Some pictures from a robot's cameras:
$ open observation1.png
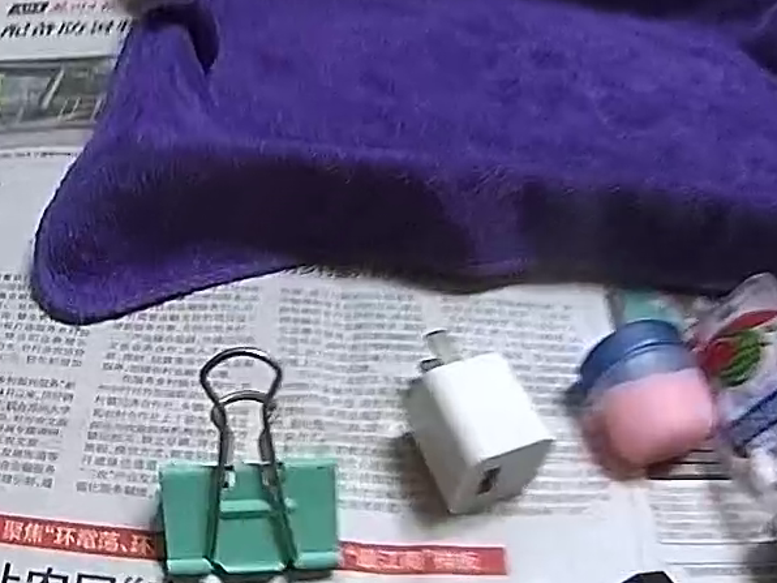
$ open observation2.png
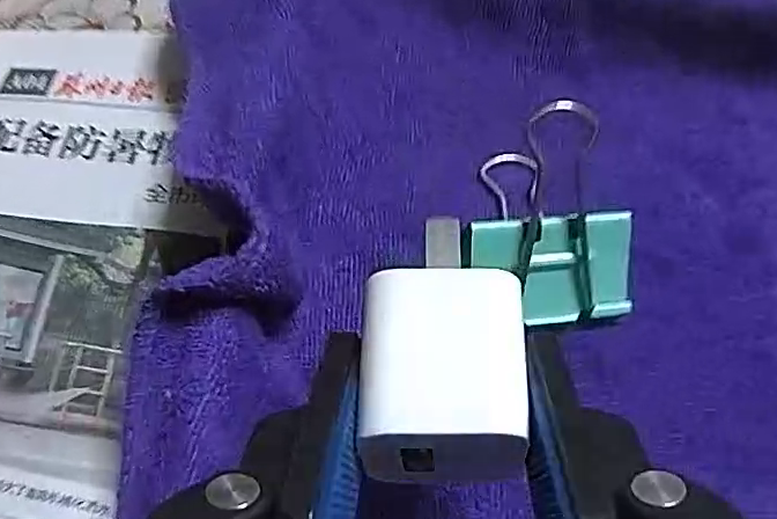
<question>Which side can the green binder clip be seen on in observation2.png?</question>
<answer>Right</answer>
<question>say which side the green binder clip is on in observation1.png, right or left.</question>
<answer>Left</answer>
